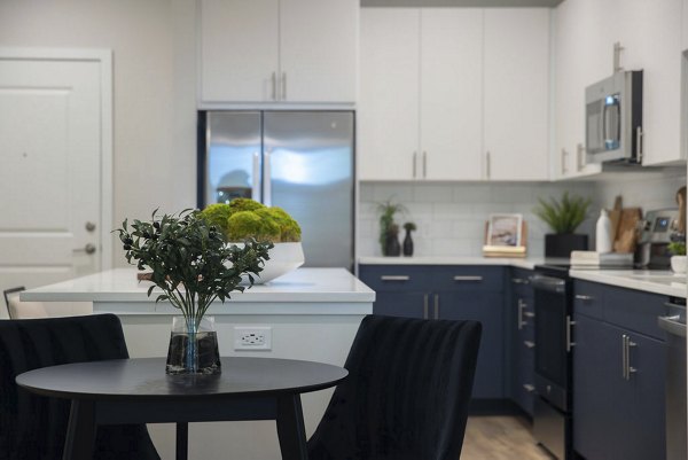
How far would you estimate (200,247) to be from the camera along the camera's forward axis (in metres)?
2.10

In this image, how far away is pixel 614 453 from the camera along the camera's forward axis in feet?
12.2

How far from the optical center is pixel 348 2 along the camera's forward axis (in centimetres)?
547

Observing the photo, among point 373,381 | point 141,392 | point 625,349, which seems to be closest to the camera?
point 141,392

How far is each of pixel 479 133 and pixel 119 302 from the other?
133 inches

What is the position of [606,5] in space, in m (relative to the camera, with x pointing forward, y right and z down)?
(4.75, 1.30, -1.11)

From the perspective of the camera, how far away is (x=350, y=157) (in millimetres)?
5426

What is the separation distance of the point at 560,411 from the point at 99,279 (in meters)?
2.18

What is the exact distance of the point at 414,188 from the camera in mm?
6152

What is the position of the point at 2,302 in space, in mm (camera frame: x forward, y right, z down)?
(5879, -2087, 442)

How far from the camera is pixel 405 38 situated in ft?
18.9

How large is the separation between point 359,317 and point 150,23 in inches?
144

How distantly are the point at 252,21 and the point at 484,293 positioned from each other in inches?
80.7

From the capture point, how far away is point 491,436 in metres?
4.94

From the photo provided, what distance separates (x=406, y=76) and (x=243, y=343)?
126 inches

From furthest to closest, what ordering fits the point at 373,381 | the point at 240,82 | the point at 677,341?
the point at 240,82 > the point at 677,341 > the point at 373,381

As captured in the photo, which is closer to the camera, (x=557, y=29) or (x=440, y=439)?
(x=440, y=439)

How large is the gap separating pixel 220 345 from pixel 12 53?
3.65m

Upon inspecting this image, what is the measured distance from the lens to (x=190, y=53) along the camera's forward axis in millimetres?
5469

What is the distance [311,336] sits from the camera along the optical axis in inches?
115

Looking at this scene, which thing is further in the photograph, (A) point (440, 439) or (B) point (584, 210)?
(B) point (584, 210)

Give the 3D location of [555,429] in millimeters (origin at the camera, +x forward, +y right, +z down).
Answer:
(4430, 975, 920)

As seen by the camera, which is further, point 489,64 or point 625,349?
point 489,64
